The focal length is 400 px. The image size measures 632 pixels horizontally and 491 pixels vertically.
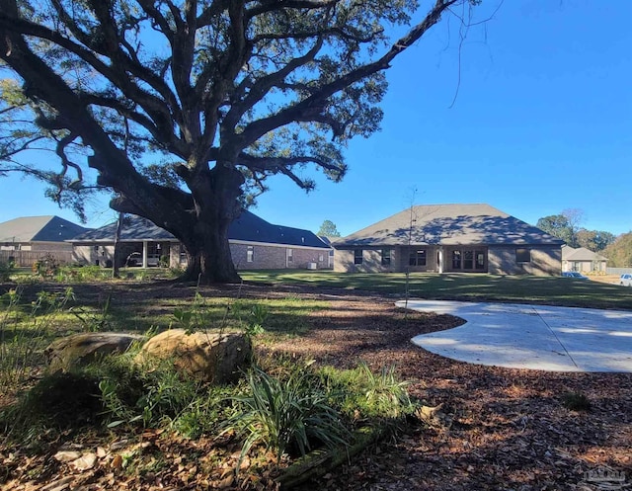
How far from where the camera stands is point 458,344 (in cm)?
599

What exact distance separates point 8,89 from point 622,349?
20.4 m

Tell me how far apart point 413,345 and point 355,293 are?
8.54 meters

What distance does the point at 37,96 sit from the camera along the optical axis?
41.5ft

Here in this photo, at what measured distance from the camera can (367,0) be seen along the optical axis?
13180 mm

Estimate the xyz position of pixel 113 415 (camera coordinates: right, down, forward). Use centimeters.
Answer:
(-138, 115, 270)

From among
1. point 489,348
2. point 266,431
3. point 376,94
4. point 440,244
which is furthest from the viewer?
point 440,244

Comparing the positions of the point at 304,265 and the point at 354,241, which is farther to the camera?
the point at 304,265

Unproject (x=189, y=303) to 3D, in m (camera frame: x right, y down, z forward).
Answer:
(-3.06, 1.40, 9.56)

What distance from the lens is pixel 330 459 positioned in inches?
93.4

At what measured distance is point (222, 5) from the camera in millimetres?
9836

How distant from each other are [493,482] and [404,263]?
94.8 feet

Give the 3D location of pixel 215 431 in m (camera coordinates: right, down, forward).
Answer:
(-0.65, 1.20, 2.57)

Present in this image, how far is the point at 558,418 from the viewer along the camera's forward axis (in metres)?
3.21

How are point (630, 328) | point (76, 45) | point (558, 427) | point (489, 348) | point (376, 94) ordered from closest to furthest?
point (558, 427), point (489, 348), point (630, 328), point (76, 45), point (376, 94)

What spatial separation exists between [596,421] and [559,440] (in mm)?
616

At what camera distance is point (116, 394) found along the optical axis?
272 cm

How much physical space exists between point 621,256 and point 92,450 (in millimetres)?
81620

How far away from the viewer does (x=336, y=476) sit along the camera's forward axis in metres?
2.31

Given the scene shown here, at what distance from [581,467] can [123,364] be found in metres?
3.28

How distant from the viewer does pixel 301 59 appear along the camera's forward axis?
14477 mm

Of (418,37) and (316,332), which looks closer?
(316,332)

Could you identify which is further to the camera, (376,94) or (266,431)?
(376,94)
